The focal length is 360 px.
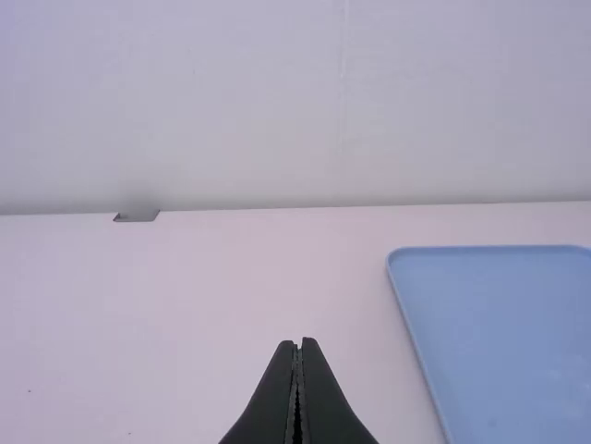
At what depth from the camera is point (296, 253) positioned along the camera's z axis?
463 millimetres

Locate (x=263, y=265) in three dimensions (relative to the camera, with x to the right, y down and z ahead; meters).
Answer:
(-0.040, 0.048, 0.443)

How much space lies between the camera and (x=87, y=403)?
0.953 ft

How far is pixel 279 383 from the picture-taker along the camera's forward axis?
6.9 centimetres

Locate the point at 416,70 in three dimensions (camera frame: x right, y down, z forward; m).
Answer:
(0.166, -0.216, 0.501)

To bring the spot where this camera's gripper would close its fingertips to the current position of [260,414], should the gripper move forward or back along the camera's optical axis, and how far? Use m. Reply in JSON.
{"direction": "back", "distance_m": 0.036}

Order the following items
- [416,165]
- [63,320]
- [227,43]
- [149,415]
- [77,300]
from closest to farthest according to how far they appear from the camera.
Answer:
[149,415] < [63,320] < [77,300] < [227,43] < [416,165]

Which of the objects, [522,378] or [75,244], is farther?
[75,244]

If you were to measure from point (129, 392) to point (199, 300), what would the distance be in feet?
0.380

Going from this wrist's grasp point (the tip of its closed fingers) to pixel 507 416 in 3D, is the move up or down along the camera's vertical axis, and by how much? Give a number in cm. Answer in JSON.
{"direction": "down", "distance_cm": 11.1}

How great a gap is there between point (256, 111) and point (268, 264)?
9.00 inches

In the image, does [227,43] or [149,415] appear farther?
[227,43]

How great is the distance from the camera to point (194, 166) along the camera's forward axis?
56.4cm

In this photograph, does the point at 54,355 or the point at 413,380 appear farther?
the point at 54,355

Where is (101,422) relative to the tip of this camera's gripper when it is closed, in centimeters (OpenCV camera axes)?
(-15.2, 11.7, 18.3)

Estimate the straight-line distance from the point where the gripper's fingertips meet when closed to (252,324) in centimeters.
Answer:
27.8

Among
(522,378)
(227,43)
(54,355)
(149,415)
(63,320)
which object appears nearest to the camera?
(149,415)

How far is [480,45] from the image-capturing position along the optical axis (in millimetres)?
486

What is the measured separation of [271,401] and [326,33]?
0.505 meters

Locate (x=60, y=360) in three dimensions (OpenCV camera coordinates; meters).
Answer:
(-0.215, 0.122, 0.327)

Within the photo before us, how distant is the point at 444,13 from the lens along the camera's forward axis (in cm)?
46.7

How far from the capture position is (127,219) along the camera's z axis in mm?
545

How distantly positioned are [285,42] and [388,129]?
191mm

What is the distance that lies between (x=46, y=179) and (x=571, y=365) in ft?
2.345

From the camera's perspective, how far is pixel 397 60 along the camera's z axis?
49.4 centimetres

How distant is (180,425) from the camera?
27.5 centimetres

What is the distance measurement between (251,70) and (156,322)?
348 millimetres
